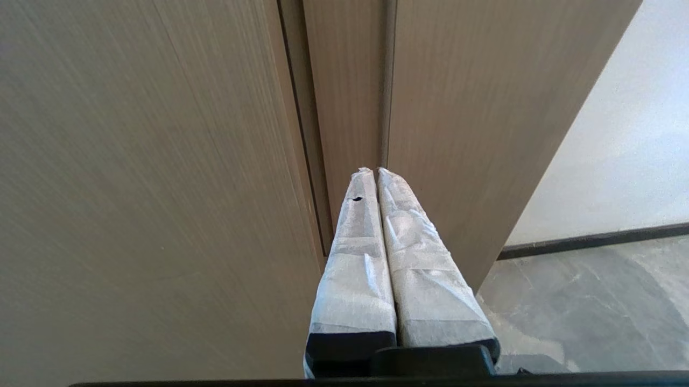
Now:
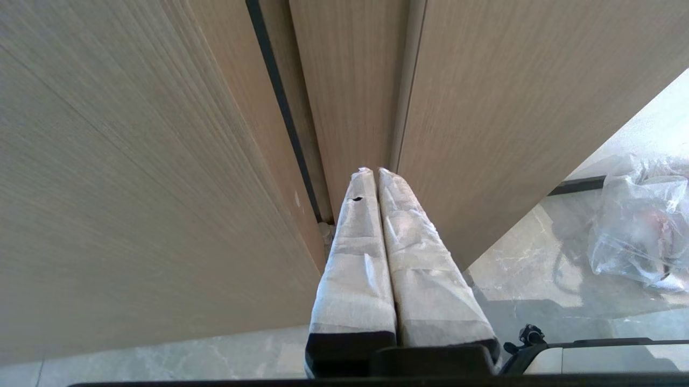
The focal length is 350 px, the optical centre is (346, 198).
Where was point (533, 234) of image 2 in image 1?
[523, 290]
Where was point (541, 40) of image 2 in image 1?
[469, 91]
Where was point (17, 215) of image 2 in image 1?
[121, 196]
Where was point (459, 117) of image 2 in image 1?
[426, 147]
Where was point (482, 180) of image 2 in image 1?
[454, 208]
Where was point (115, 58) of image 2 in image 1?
[227, 80]
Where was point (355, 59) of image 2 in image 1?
[352, 104]
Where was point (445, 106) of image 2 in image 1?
[415, 138]
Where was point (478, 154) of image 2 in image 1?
[446, 182]
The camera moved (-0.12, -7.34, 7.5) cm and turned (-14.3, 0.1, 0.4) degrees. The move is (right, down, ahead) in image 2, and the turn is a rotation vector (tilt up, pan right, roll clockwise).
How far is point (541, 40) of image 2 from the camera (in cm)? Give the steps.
Same point in image 1: (469, 91)
Lens distortion: small
Without the rotation = (469, 91) rotated by (14.3, -0.1, -0.4) degrees = (482, -16)
Shift in x = 482 - 541 = -59 px
Pixels from centre = 482 - 346 = 136 px
Depth = (focal length * move right - pixels from centre * move ahead) / shift = (350 * (-0.12) - 136 * 7.5) / (-59) = (-42 - 1020) / (-59) = -1062 / (-59) = 18.0 cm
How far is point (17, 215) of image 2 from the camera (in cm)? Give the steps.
Same point in image 1: (121, 196)
Lens distortion: small
Without the rotation = (121, 196) rotated by (14.3, -0.1, -0.4) degrees = (112, 108)
Shift in y = 108 - 215 = -107 px
Pixels from centre = 108 - 198 = -90 px
Depth = (focal length * move down - pixels from centre * move ahead) / shift = (350 * (-7.34) - (-90) * 7.5) / (-107) = (-2569 - (-675)) / (-107) = -1894 / (-107) = 17.7 cm
